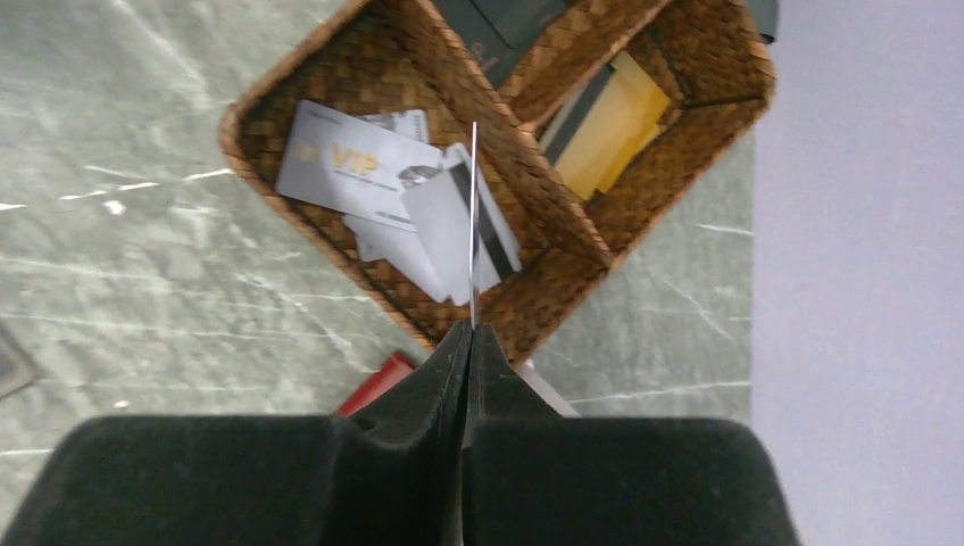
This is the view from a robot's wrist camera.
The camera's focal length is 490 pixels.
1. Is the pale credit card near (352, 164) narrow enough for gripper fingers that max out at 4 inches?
Yes
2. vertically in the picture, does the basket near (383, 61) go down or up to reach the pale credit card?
Down
